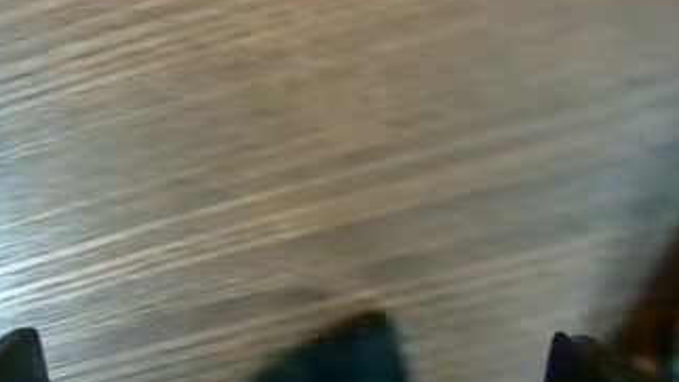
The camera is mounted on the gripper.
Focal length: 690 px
What's the range from the camera to the spot at column 412, row 294? No need to be exact.
0.16 m.
Can you tell how far the spot at column 256, row 81 is from the camera? No need to be exact.
0.15 m.
How far is the spot at column 481, row 30 from me, looking through this camera? No need to be exact.
0.15 m.
Estimate the distance between the camera and the spot at column 315, row 159. No need to be exact.
0.15 m.
Please tell me the depth of the spot at column 114, row 237 as seen from the camera. No need to be exact.
0.16 m.
